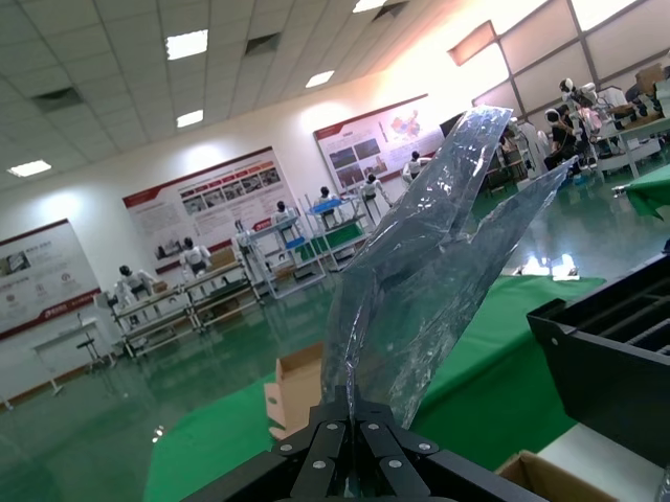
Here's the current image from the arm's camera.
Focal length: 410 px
### Find the distance between the spot at 107,28 and the high ceiling at 127,73. Give it in feet.
Approximately 3.1 feet.

### How much distance separates the camera from the high ceiling at 127,73, in feet?
Approximately 16.0 feet.

### Is the spot at 593,464 more than 3 feet from where the picture was taken?
Nope.

### please estimate depth for the spot at 208,155
Give it in feet.
Approximately 24.9 feet.

### In the actual world, the spot at 137,196 is how far from the spot at 627,133, in feet?
Approximately 23.3 feet.

### Give the 3D distance separating the spot at 156,182 and the spot at 208,155. Give it in feet.
Approximately 3.5 feet.

